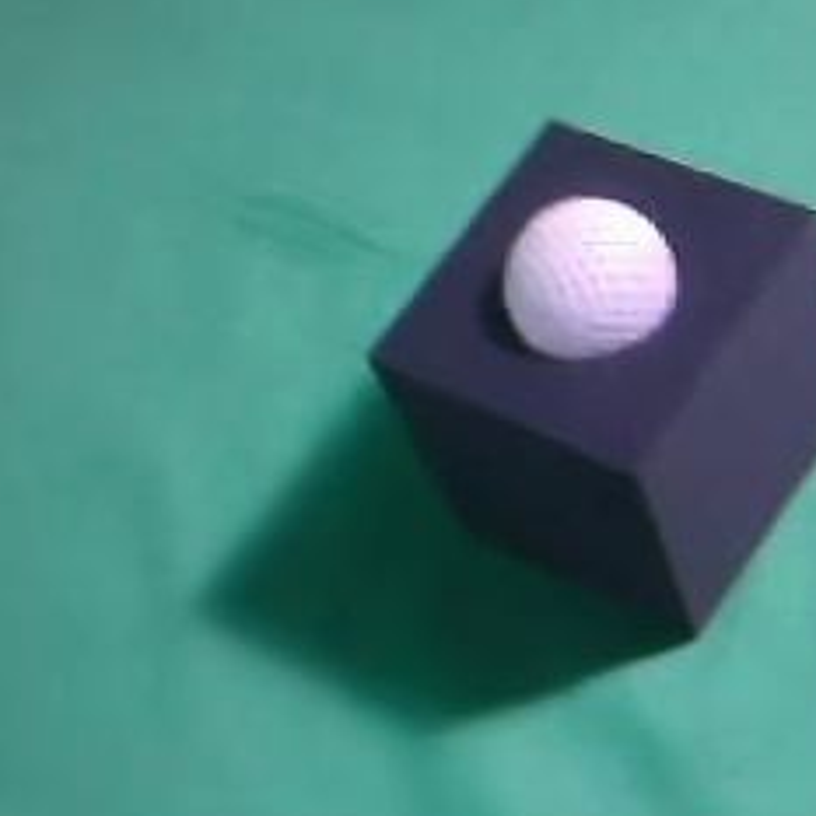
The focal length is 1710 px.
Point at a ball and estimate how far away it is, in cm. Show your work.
Location: (590, 278)
Edge pixels: (502, 278), (677, 278)
Apparent size = 677 - 502 = 175 px
Physical size ≈ 4.0 cm
Depth = focal length * physical size / apparent size = 1710 * 4.0 / 175 = 39.1 cm
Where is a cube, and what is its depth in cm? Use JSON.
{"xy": [618, 422], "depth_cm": 38.5}
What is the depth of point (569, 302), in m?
0.390
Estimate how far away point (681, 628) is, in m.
0.449
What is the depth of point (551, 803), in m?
0.439
